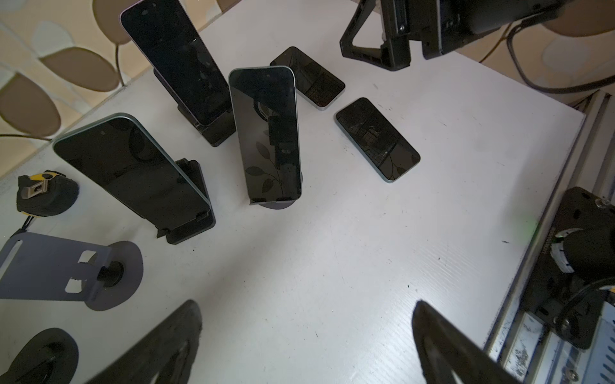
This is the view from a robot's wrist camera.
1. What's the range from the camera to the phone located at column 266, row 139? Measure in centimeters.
25.3 cm.
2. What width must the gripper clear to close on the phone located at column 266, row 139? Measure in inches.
2.8 in.
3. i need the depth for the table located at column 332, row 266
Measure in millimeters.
297 mm.
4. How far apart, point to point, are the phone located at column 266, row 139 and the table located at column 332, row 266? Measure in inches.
7.1 in.
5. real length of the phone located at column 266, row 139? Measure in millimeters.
181 mm.
